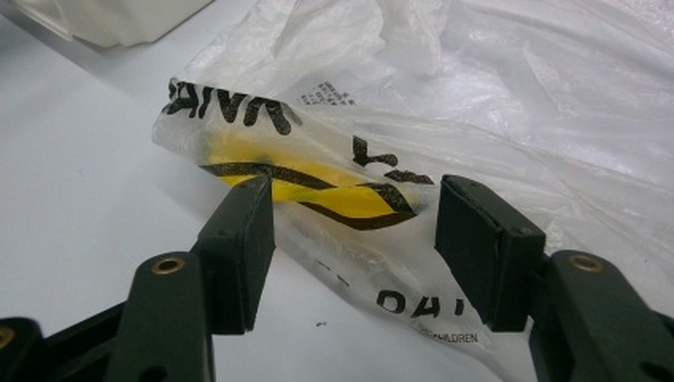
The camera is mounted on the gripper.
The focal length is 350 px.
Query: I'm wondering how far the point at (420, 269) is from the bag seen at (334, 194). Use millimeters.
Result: 45mm
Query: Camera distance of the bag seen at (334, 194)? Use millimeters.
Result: 138mm
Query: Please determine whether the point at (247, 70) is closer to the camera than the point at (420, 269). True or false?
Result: False
